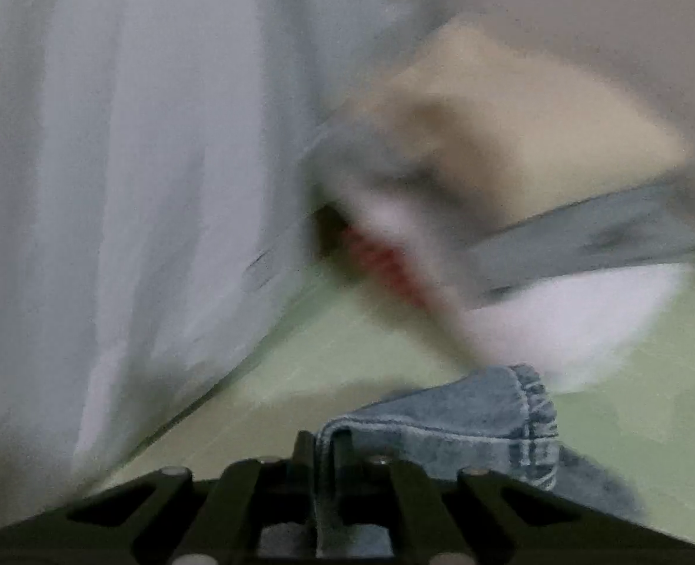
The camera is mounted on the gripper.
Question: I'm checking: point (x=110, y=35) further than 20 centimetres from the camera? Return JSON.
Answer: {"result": true}

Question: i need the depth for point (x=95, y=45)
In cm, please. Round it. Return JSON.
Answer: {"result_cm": 24}

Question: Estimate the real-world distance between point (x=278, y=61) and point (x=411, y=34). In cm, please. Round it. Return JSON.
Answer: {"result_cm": 15}

